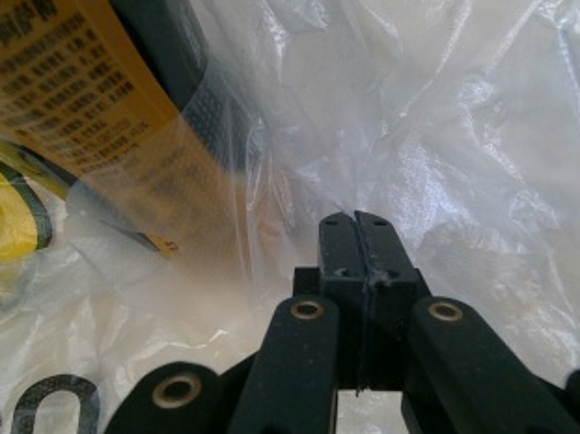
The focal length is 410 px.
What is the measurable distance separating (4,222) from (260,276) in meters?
0.121

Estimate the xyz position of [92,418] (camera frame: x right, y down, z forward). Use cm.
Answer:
(-6.4, 6.5, 13.5)

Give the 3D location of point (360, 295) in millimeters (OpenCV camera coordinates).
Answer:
(13, 14, 74)

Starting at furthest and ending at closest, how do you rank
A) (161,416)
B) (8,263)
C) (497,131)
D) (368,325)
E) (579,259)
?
(8,263), (497,131), (579,259), (368,325), (161,416)

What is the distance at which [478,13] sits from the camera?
0.160 metres

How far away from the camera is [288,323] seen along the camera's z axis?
0.067 meters

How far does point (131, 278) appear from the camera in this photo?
135mm

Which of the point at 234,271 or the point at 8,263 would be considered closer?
the point at 234,271

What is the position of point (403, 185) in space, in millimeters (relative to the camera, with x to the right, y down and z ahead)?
(38, -10, 132)

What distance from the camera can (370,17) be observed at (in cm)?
16.8

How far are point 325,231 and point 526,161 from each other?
0.299 ft

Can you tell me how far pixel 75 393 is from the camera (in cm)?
13.8

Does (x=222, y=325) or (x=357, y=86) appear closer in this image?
(x=222, y=325)

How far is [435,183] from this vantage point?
130mm

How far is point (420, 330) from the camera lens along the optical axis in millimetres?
64

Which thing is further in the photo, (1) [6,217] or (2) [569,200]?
(1) [6,217]

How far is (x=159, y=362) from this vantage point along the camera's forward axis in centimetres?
12.3

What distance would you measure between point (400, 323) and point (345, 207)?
64mm

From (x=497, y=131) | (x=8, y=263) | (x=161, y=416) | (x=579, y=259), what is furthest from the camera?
(x=8, y=263)

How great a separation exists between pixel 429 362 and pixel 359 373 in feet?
0.065

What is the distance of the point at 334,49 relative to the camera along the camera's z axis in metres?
0.163

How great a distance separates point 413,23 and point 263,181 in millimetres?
94

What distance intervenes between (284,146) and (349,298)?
83 millimetres
